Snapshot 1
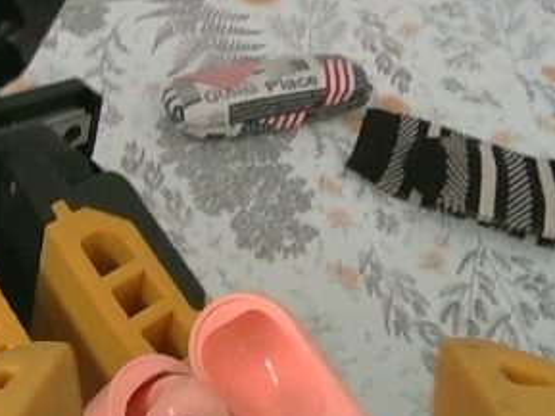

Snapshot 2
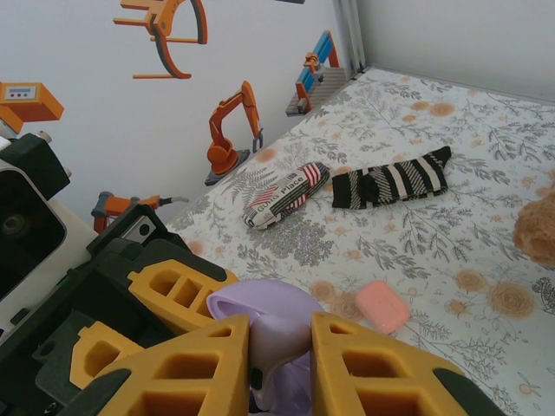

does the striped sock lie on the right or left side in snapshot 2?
right
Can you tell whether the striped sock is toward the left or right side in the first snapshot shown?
right
